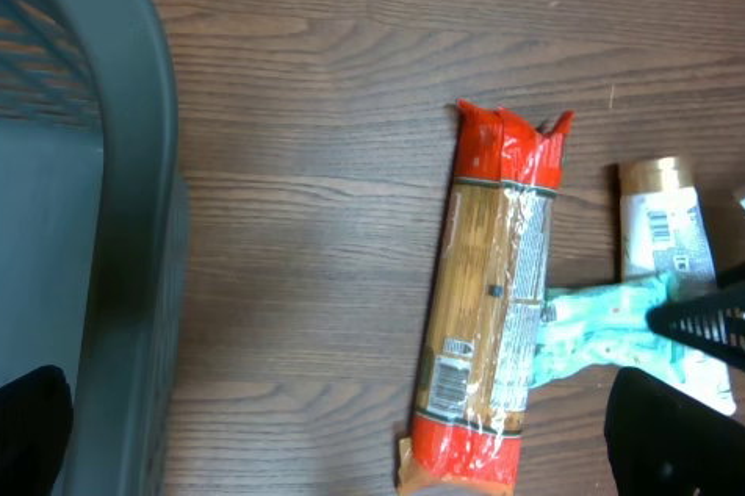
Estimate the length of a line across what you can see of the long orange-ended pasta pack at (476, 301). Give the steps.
Physical size ≈ 7.7 cm
Opposite edges: (434, 295), (540, 311)
Size in pixels = √((540 - 434)² + (311 - 295)²) = 107 px
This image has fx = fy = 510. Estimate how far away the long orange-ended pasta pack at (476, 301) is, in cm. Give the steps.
Depth = focal length · physical size / size in pixels = 510 · 7.7 / 107 = 36.7 cm
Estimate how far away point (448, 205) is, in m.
0.407
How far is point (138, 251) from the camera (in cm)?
13.2
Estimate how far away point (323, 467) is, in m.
0.402
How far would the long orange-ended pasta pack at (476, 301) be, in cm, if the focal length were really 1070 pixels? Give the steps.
Depth = focal length · physical size / size in pixels = 1070 · 7.7 / 107 = 77.0 cm
